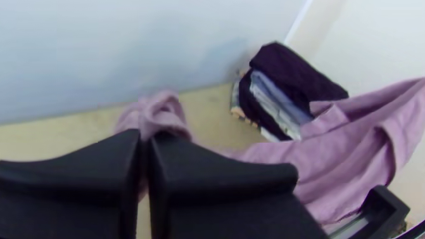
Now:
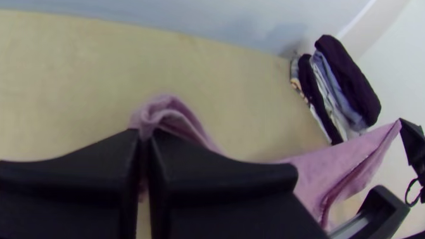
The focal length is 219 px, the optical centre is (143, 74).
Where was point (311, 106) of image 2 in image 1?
[262, 128]
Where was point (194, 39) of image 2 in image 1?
[100, 114]
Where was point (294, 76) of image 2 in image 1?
[235, 104]
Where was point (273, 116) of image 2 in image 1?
hidden
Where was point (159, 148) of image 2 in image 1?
on the gripper
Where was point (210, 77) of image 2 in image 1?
hidden
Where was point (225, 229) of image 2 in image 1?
on the gripper
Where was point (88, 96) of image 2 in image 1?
hidden
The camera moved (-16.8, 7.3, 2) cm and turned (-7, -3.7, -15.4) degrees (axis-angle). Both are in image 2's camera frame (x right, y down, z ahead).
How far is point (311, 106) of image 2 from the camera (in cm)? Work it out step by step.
Match in image 1: (262, 128)
Lens distortion: too large to triangulate
Depth by eye ≈ 46.5 cm
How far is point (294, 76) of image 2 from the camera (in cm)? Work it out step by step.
Match in image 1: (235, 104)
Lens distortion: too large to triangulate
Depth by eye ≈ 49.4 cm
